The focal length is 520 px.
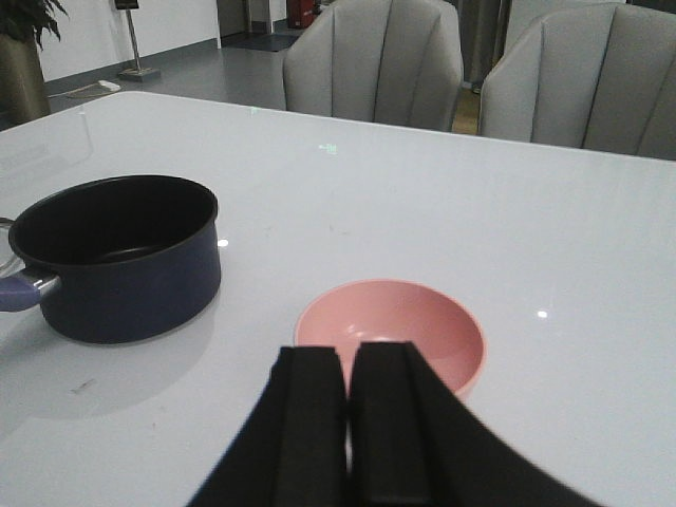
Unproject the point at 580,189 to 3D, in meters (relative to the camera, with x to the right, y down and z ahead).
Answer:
(0.330, -0.070, 0.704)

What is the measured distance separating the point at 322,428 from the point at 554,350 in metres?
0.403

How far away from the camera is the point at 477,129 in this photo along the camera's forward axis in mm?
1204

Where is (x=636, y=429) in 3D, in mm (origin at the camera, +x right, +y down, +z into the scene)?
(212, 132, 369)

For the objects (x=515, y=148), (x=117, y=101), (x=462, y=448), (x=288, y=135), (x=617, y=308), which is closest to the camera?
(x=462, y=448)

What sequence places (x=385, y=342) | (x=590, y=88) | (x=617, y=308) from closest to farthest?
(x=385, y=342) < (x=617, y=308) < (x=590, y=88)

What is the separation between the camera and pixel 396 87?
135.7 cm

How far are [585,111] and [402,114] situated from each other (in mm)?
429

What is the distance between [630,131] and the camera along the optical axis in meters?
1.136

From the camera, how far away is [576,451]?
1.159ft

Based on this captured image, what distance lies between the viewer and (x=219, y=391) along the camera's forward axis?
398mm

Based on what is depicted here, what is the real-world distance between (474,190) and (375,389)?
0.637 metres

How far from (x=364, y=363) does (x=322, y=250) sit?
46.5 cm

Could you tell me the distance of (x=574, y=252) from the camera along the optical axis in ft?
1.865

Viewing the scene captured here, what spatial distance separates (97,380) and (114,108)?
2.456 feet

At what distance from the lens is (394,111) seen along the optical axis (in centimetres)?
137.9

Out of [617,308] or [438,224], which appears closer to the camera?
[617,308]

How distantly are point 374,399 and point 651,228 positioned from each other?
63.6 cm

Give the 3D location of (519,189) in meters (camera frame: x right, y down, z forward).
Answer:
(0.248, -0.070, 0.704)

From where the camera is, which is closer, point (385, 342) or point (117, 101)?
point (385, 342)

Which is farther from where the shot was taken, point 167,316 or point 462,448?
point 167,316

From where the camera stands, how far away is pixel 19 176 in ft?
2.432

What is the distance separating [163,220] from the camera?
0.553 meters
